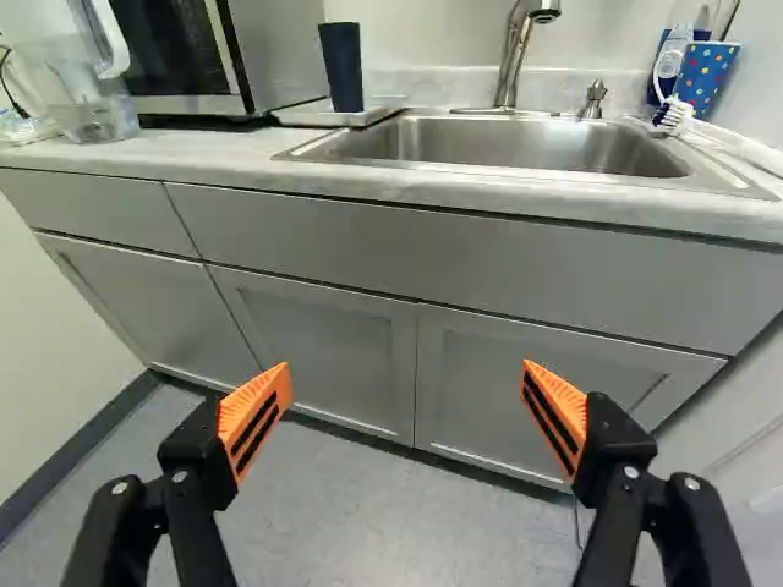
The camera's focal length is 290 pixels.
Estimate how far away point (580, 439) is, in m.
0.118
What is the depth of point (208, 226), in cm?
52.0
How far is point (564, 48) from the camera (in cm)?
69.3
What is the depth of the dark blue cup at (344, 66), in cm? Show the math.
Actual span: about 7.4 cm
Edges: (325, 68), (359, 66)
Apparent span = sqrt((359 - 325)^2 + (68 - 66)^2) = 34 px
Distance from the camera = focal length * actual span / apparent span = 290 * 7.4 / 34 = 63.1 cm
